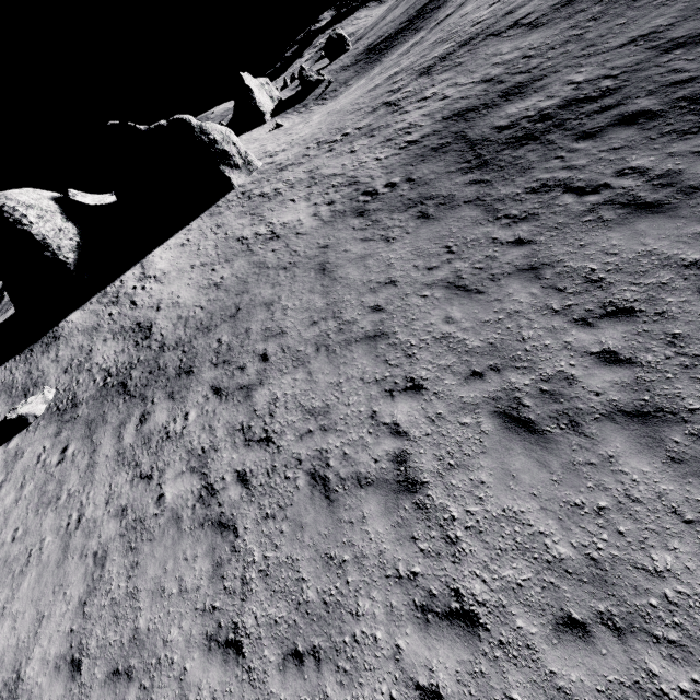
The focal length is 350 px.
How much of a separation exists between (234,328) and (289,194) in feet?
36.8

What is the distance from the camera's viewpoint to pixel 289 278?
14258 mm

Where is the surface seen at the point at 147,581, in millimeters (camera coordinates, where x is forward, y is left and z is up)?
(7918, 4590, -5233)

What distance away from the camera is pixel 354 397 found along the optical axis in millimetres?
8539

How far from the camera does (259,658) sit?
5836 mm

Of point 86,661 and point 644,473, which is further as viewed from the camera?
point 86,661

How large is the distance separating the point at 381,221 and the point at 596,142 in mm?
6867

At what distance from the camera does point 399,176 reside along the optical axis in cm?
1522

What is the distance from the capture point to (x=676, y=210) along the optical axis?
23.6 feet

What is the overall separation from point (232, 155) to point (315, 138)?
664 centimetres

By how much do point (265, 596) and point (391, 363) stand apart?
17.7 feet

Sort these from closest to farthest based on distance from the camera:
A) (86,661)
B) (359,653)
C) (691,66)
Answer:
(359,653) → (86,661) → (691,66)

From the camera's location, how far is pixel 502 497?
18.3 feet

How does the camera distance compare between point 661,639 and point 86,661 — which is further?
point 86,661

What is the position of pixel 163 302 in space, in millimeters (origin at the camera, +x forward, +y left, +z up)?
(18688, 9957, 2540)

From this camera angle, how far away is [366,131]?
21.6m

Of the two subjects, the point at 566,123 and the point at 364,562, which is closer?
the point at 364,562

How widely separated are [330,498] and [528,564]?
12.0 ft

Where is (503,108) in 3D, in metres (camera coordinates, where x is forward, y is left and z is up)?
(14.09, -6.18, 9.71)

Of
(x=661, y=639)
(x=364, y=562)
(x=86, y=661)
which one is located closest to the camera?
(x=661, y=639)

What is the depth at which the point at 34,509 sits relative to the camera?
11.6 meters

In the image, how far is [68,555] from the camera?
961 centimetres

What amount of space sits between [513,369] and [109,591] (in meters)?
10.4
